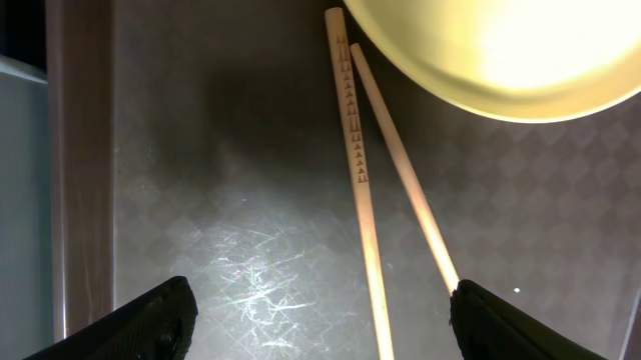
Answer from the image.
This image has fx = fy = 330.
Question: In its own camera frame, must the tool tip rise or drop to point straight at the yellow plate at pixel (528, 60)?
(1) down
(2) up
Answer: (2) up

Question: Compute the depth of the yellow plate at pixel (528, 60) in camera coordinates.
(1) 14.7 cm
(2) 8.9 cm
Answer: (1) 14.7 cm

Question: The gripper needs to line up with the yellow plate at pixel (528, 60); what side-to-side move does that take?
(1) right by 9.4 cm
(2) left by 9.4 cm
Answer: (1) right by 9.4 cm

